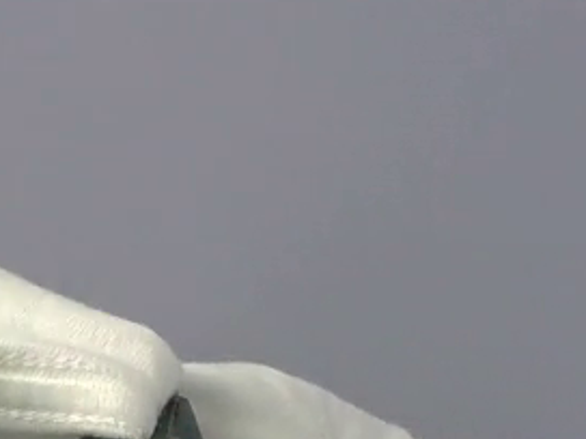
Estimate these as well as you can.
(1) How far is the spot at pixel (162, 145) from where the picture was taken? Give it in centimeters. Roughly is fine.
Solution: 59 cm
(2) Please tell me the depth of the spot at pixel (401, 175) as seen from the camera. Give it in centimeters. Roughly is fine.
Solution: 59 cm
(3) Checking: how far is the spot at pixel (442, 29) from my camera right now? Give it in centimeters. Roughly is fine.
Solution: 53 cm
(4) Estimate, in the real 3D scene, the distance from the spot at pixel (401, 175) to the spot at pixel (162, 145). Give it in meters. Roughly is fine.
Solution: 0.16 m
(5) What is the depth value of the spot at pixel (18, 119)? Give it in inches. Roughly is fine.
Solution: 23 in
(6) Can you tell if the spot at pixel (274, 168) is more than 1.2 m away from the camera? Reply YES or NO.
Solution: NO
